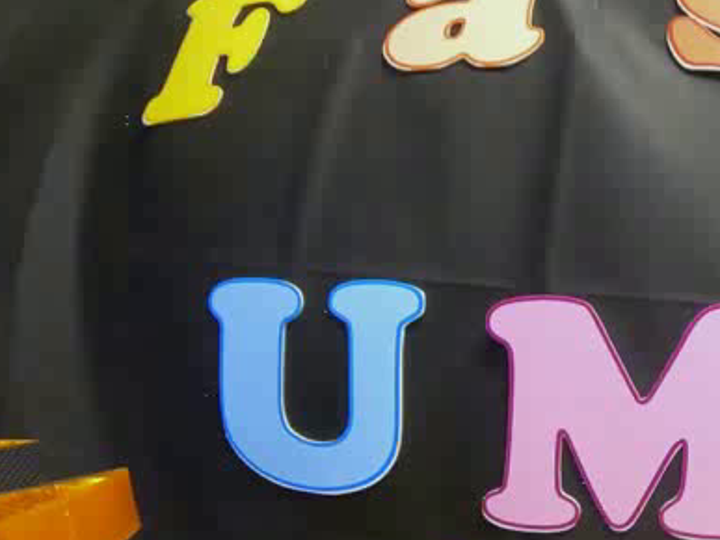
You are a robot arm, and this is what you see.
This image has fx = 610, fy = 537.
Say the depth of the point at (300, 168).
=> about 0.825 meters
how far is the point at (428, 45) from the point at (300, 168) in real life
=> about 0.274 meters
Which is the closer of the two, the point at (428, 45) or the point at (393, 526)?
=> the point at (393, 526)
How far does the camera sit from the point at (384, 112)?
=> about 0.818 meters
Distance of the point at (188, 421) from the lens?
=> about 0.799 meters
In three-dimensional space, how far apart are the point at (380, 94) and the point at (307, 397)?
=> about 0.476 meters
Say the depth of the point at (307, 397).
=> about 0.755 meters
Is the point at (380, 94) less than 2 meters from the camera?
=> yes
